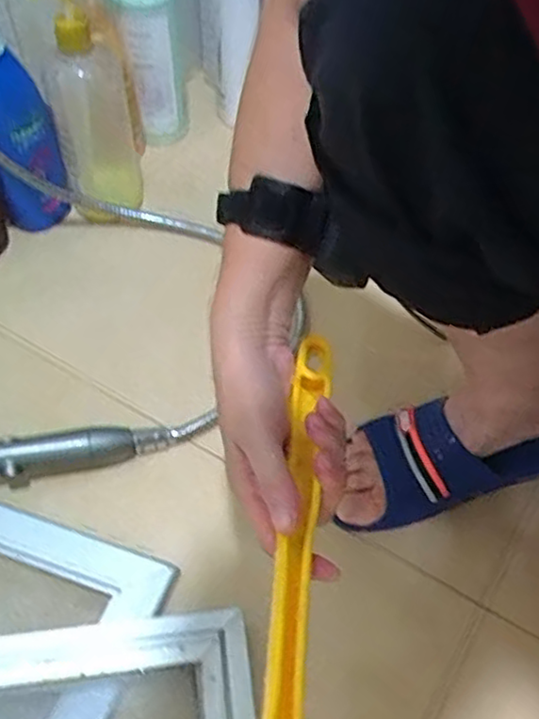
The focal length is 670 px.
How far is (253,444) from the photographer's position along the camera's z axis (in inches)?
15.49

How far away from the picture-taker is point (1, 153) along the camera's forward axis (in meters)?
0.748

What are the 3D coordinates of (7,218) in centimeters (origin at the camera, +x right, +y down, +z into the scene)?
(-29.9, -15.9, 78.0)

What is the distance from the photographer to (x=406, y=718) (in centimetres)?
49.4

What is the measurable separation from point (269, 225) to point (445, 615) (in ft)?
1.147

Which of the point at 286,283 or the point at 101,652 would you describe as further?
the point at 101,652

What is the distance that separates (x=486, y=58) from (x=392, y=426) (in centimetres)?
40.7

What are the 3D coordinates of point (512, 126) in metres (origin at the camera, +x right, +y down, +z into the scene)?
(0.087, -0.083, 0.250)

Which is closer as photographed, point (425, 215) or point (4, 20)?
point (425, 215)

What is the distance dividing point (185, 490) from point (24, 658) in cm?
20.0

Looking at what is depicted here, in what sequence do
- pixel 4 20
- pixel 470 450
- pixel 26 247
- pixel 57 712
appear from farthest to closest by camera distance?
pixel 26 247 → pixel 4 20 → pixel 470 450 → pixel 57 712

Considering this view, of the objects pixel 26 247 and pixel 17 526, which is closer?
pixel 17 526

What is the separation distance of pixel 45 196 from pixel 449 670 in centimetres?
65.5

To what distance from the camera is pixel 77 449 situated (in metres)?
0.604

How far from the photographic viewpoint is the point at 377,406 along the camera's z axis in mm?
719

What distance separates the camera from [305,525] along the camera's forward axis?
386 millimetres

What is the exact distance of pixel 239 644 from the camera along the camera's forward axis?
49.7 cm

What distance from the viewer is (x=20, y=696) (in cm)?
47.3

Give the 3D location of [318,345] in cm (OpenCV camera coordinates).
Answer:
(3.4, -0.9, 47.2)

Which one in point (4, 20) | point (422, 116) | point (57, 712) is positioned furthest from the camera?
point (4, 20)

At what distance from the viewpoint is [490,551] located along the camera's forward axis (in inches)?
23.05

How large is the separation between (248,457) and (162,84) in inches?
24.91

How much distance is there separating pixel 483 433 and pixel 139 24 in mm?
609
